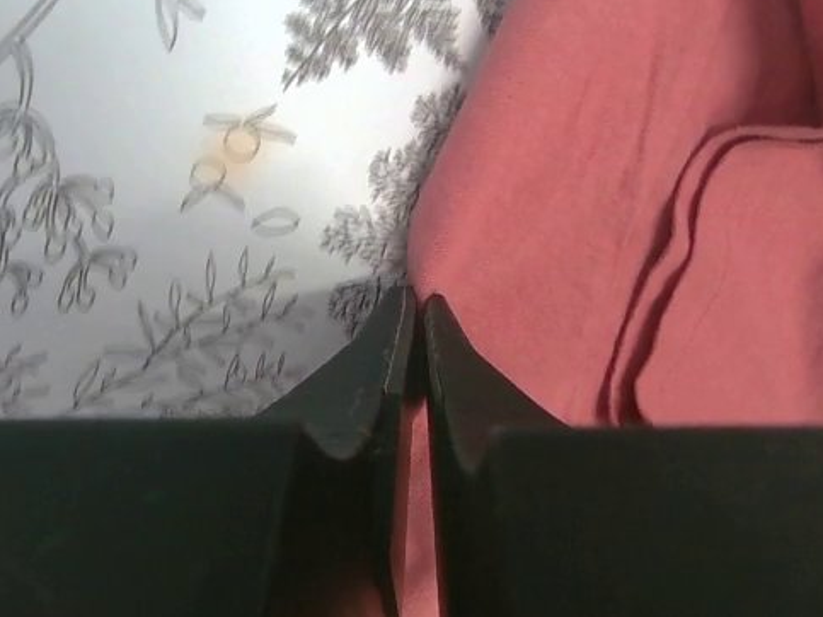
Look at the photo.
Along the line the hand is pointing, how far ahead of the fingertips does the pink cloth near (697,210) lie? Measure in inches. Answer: 1.3in
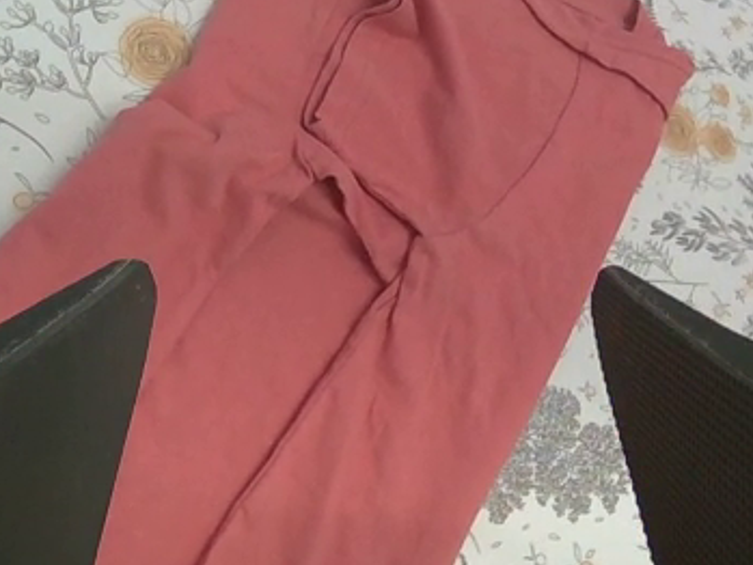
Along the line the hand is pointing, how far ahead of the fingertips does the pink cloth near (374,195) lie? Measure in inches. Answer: 8.2in
